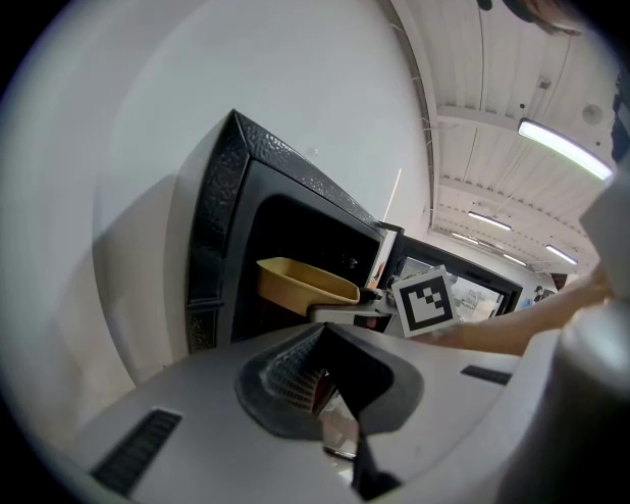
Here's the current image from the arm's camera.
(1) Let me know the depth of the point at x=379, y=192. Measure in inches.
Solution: 41.3 inches
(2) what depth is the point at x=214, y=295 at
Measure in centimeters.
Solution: 8.6 centimeters
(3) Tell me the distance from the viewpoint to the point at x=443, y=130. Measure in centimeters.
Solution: 127.0 centimeters
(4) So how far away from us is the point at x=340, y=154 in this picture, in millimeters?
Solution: 628 millimeters
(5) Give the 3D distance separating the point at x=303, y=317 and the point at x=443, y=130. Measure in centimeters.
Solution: 257.4 centimeters
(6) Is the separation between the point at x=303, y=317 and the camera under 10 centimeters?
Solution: No
